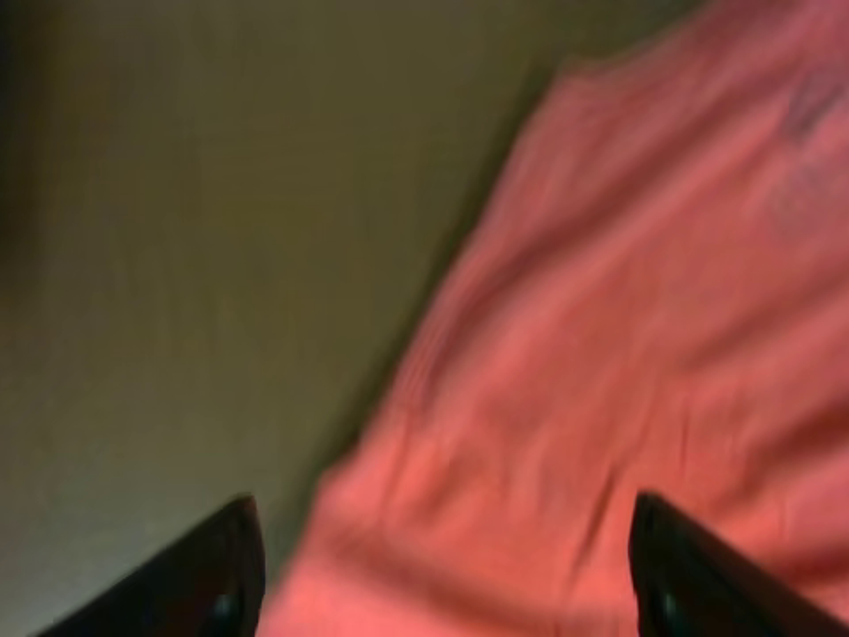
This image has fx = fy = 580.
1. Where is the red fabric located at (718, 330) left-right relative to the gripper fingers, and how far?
Just about 13.4 cm right.
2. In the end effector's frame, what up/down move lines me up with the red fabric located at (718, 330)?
Go 5.8 cm down.
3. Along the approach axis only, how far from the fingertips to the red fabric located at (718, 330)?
Around 18.3 cm forward.
